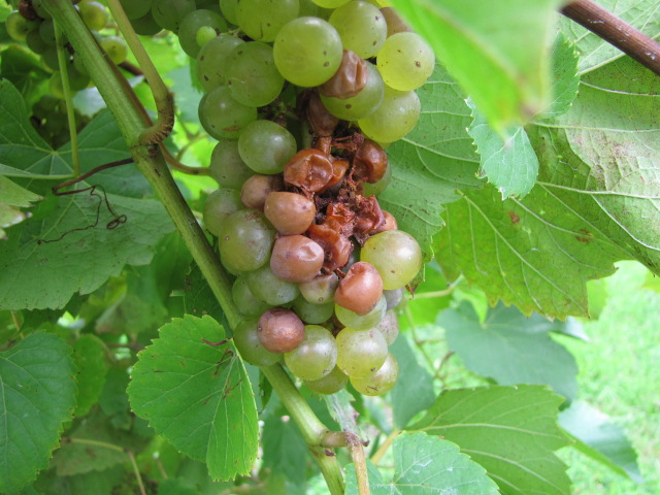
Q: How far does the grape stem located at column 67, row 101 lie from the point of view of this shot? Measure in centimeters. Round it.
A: Estimated at 26 centimeters.
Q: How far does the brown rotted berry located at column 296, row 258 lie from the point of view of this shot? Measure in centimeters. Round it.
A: Estimated at 20 centimeters.
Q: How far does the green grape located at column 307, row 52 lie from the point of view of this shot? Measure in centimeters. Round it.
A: Estimated at 19 centimeters.
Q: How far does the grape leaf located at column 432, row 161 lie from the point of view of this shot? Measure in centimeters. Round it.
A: Estimated at 25 centimeters.
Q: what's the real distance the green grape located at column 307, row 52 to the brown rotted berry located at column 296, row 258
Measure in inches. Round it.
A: That's roughly 2 inches.
